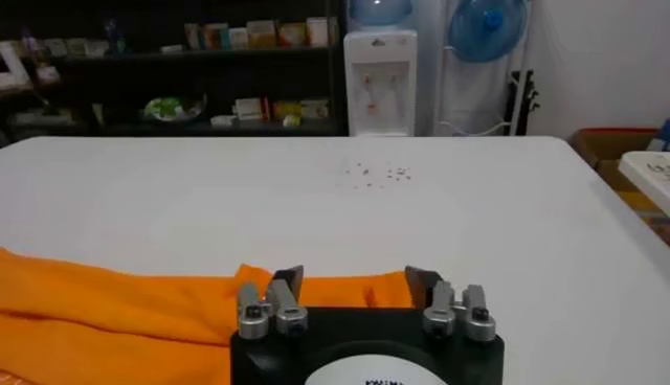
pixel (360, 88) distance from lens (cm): 147
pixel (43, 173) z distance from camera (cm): 66
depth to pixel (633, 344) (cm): 27
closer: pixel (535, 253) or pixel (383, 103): pixel (535, 253)
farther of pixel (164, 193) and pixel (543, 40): pixel (543, 40)
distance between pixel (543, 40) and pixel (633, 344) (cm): 169
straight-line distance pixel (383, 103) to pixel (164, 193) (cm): 114
